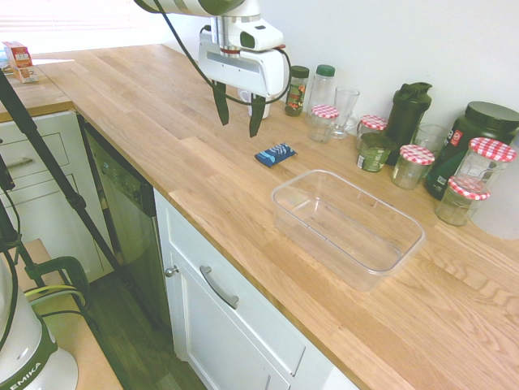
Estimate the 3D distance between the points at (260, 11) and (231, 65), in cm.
10.3
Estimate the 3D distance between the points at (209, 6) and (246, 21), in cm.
9.8
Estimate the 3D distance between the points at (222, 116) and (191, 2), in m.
0.26
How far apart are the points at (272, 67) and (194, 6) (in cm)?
15.2
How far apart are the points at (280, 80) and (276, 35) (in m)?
0.07
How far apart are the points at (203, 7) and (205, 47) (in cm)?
17.5
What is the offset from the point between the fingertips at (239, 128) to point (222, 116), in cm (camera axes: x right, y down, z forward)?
-3.7, -2.7, 0.3
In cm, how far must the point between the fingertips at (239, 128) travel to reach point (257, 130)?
5.1
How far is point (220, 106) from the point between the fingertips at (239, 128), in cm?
6.1
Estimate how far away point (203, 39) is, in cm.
60.8
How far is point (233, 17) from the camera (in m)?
0.51
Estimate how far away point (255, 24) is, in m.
0.53
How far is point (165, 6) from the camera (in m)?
0.48
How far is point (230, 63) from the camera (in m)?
0.59
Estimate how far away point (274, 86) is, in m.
0.55
